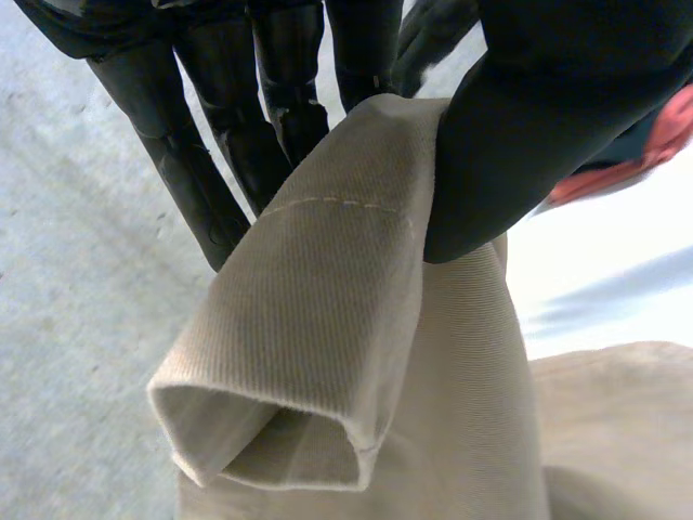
depth difference (the point at (x=99, y=324) farther than the point at (x=639, y=204)): 91 mm
the point at (x=615, y=150) distance from viewpoint: 528 mm
sensor-to-point at (x=134, y=262) distance: 626 mm
the point at (x=57, y=52) range from camera: 656 mm
the point at (x=59, y=481) z distance from camera: 529 mm
distance camera to the point at (x=83, y=235): 607 mm
